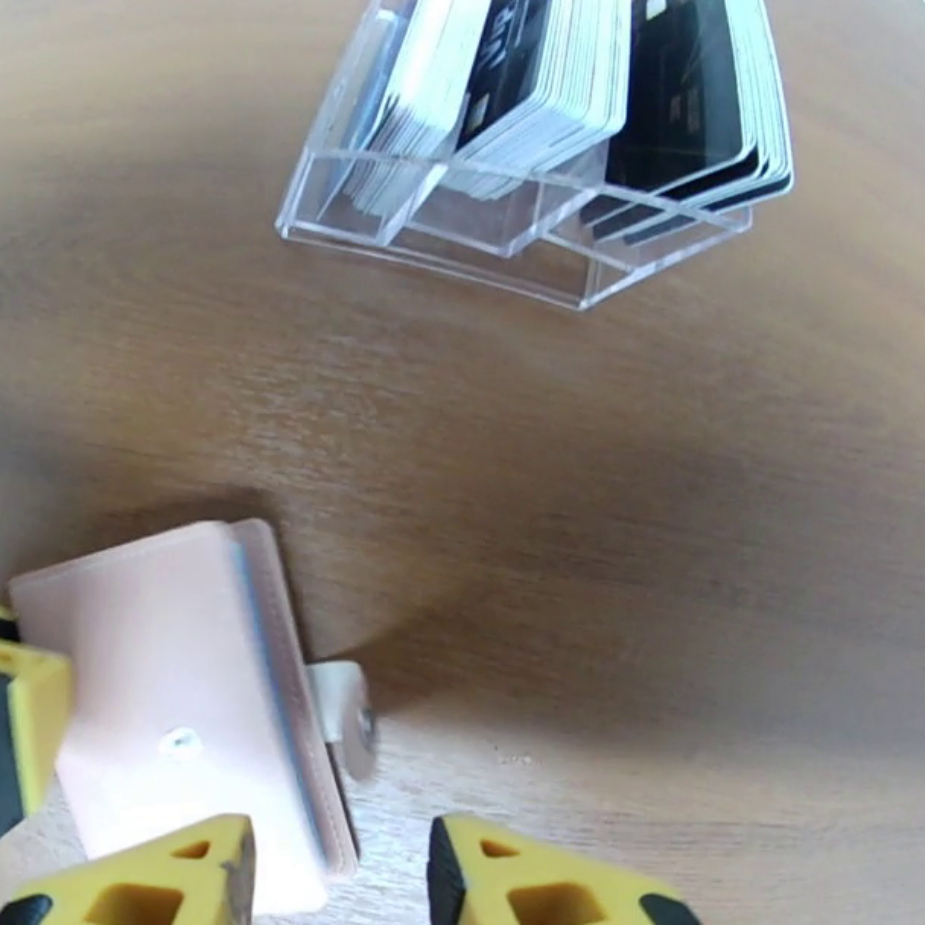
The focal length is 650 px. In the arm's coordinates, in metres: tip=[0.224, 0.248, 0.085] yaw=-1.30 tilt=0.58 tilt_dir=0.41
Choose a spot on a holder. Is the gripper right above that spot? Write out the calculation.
Holder: pixel (613, 233)
Where the gripper would land: (403, 712)
Offset right in the picture ≈ 0.053 m
Offset up in the picture ≈ 0.116 m
Picture right, in the arm's axes = (cos(yaw), sin(yaw)) = (cos(-1.30), sin(-1.30)) = (0.267, -0.964)
Picture up, in the arm's axes = (-sin(yaw), cos(yaw)) = (0.964, 0.267)
Move = offset right * picture right + offset up * picture up = 0.053 * (0.267, -0.964) + 0.116 * (0.964, 0.267) = (0.126, -0.020) m
Goal = tip + move = (0.224, 0.248) + (0.126, -0.020) = (0.350, 0.228) m
Length of the move = sqrt(0.126^2 + (-0.020)^2) = 0.128 m
Lined up (within 0.02 m)? 0.128 >= 0.02, so no
